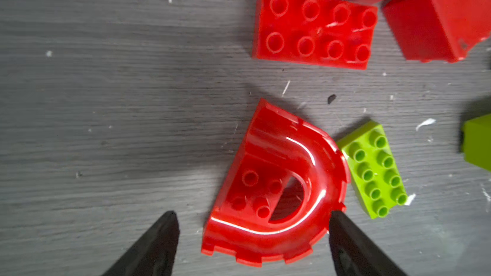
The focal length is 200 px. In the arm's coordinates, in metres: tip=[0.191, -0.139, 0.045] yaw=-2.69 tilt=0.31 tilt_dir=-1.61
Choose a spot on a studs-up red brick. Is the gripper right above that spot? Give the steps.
Studs-up red brick: pixel (310, 30)
Where the gripper would land: (244, 196)
Error right in the image ≈ 0.035 m
Error up in the image ≈ 0.086 m
Image right, in the arm's axes = (cos(yaw), sin(yaw)) = (cos(-2.69), sin(-2.69)) = (-0.900, -0.436)
Image up, in the arm's axes = (-sin(yaw), cos(yaw)) = (0.436, -0.900)
Move = error right × image right + error up × image up = 0.035 × (-0.900, -0.436) + 0.086 × (0.436, -0.900) = (0.006, -0.093) m
Target = tip + move = (0.191, -0.139) + (0.006, -0.093) = (0.197, -0.232) m
Length of the move = √(0.006² + (-0.093)²) = 0.093 m
Lined up (within 0.02 m)? 0.093 ≥ 0.02, so no
